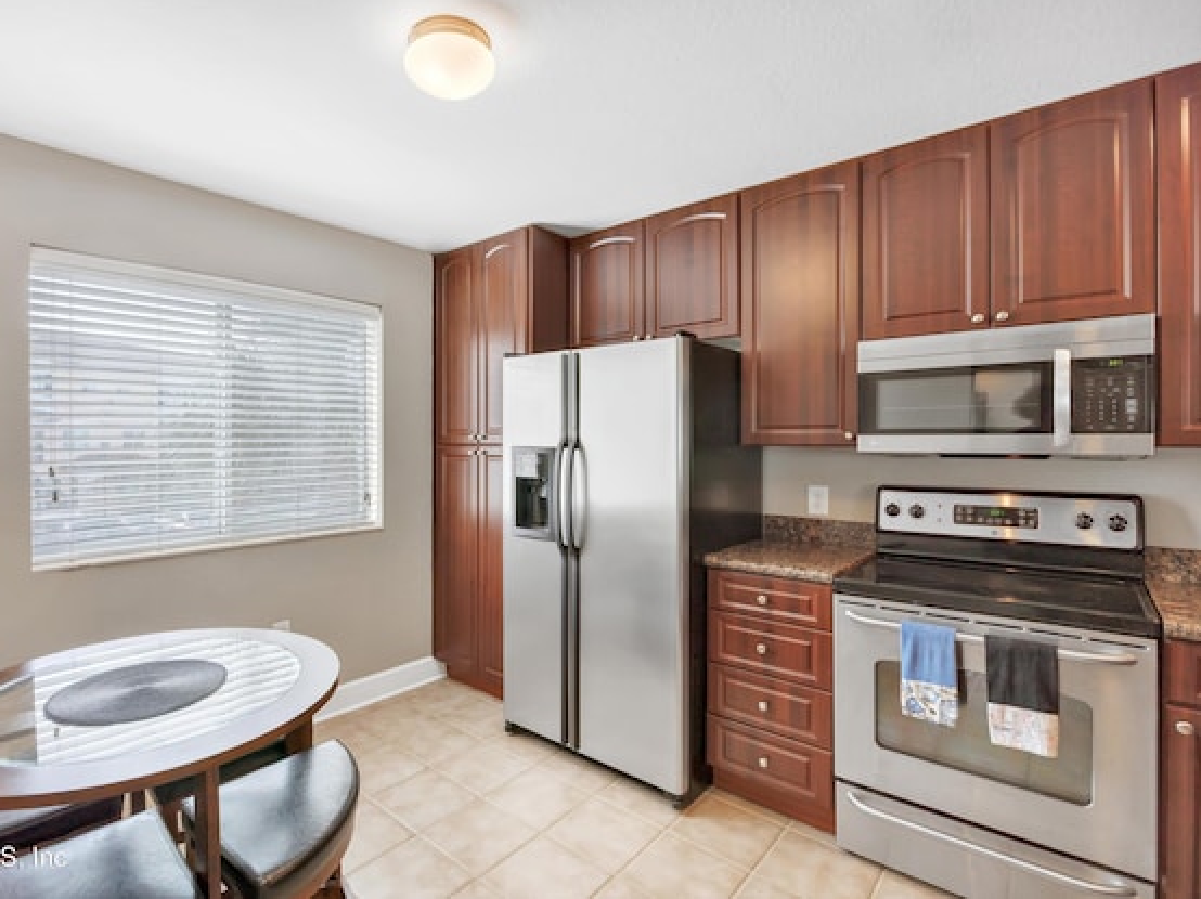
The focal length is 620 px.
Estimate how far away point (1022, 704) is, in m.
1.743
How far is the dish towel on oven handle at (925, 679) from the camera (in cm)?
188.1
